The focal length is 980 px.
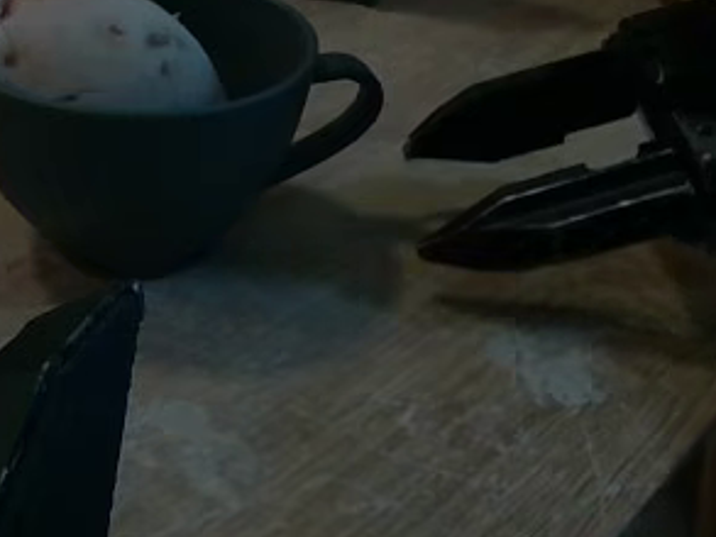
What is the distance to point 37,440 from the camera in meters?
0.079

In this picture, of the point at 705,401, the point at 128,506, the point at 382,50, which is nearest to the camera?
the point at 128,506

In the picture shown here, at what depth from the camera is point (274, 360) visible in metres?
0.258

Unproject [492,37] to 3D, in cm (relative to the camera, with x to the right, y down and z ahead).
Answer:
(6.5, -11.1, 45.8)

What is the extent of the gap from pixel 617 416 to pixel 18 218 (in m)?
0.180

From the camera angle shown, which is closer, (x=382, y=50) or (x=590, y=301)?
(x=590, y=301)

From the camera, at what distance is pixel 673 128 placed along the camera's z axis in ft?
0.872

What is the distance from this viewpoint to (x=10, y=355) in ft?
0.288

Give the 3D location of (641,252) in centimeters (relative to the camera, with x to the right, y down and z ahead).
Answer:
(9.3, -0.6, 32.1)

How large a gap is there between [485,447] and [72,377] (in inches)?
6.67

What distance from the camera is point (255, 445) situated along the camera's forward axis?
0.235m

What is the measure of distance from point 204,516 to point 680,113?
0.162m

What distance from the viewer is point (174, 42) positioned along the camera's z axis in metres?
0.248

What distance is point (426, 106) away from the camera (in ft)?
1.277

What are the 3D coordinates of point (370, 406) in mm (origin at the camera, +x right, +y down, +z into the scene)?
(4, 34, 250)

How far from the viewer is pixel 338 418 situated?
9.66 inches

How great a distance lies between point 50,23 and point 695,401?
19.5 centimetres

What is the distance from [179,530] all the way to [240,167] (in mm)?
88

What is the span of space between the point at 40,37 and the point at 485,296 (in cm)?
14.3

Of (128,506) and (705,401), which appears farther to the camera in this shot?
(705,401)

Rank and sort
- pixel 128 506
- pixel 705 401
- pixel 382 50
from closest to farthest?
pixel 128 506 → pixel 705 401 → pixel 382 50

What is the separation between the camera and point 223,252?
29.1 centimetres

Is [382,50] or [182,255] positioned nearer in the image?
[182,255]
